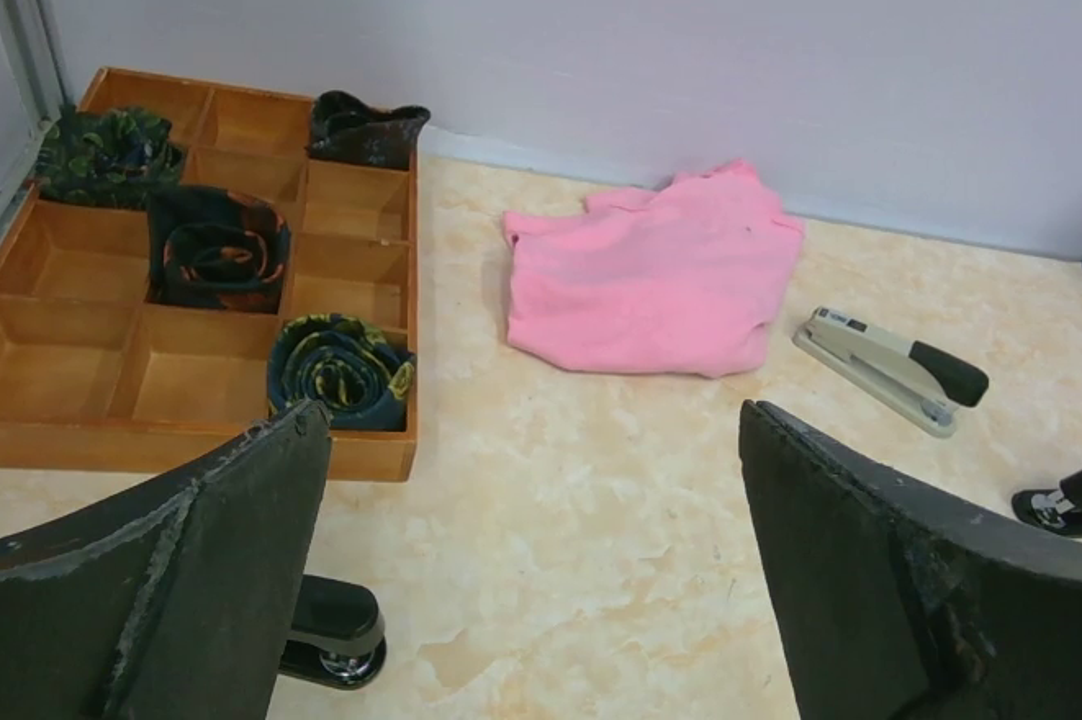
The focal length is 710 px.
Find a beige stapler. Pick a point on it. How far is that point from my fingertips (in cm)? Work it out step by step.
Where the fingertips would meet: pixel (532, 419), depth ≈ 14.9 cm
Beige stapler: pixel (909, 372), depth ≈ 58.9 cm
Forward = object depth − fingertip depth = 58.9 − 14.9 = 44.0 cm
Right of the fingertips ≈ 31.6 cm
Down from the fingertips ≈ 1.8 cm
Straight-line distance = √(forward² + right² + down²) = √(44.0² + 31.6² + 1.8²) = 54.2 cm
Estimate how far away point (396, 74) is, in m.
0.649
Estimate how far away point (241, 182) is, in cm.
54.4
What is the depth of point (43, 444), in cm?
38.5
